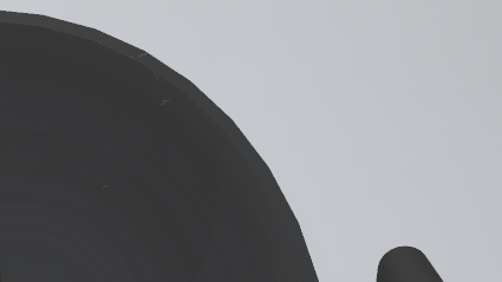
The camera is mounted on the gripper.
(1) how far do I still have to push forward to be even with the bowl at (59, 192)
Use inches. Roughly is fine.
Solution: 2 inches.
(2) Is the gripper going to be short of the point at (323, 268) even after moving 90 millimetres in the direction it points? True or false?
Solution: False.
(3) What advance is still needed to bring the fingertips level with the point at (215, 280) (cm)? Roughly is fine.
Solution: 3 centimetres.
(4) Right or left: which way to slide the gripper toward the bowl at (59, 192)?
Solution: Left.
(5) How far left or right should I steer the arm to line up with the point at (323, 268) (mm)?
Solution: Right: 39 millimetres.
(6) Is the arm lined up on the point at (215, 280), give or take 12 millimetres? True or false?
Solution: False.
